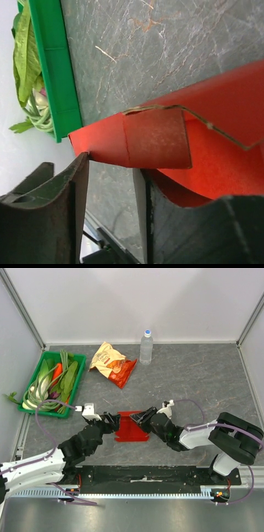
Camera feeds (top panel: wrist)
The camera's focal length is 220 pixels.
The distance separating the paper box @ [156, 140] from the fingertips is 2.6 inches.
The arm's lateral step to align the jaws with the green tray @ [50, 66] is 4.6 inches to the left.
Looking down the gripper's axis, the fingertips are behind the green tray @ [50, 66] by 11.2 inches.
